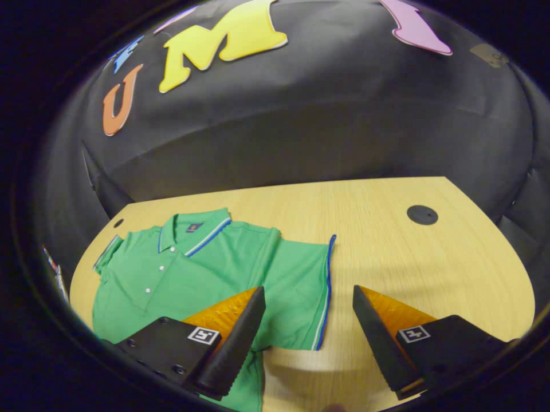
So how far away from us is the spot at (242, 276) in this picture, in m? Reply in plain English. The spot at (242, 276) sits 0.217 m from the camera.
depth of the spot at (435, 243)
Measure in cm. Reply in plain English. The spot at (435, 243) sits 17.4 cm from the camera.
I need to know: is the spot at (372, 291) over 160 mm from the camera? No
